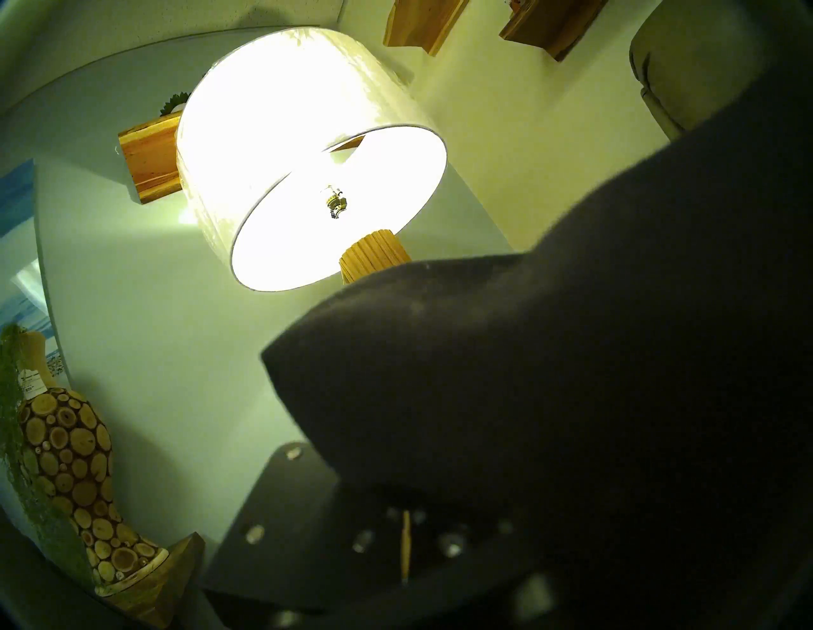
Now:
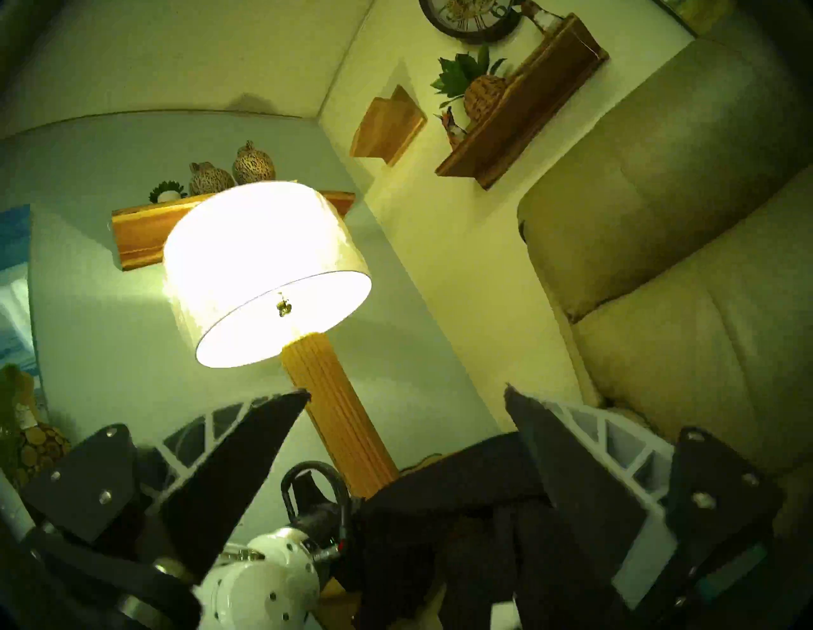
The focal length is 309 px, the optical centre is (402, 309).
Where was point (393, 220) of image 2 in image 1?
[441, 117]
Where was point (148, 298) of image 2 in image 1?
[173, 229]
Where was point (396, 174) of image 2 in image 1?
[441, 61]
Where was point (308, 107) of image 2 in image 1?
[327, 11]
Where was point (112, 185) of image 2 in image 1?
[121, 119]
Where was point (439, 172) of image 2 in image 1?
[504, 35]
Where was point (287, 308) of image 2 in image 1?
[341, 203]
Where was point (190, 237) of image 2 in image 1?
[205, 106]
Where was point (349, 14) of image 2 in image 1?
out of view
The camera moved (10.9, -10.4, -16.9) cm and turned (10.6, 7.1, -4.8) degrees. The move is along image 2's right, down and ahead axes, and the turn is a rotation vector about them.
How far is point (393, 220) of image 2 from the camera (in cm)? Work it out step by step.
Same point in image 1: (441, 117)
Lens distortion: too large to triangulate
Depth ~ 161.3 cm
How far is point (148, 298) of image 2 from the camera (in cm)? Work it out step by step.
Same point in image 1: (173, 229)
Lens distortion: too large to triangulate
Depth ~ 91.5 cm
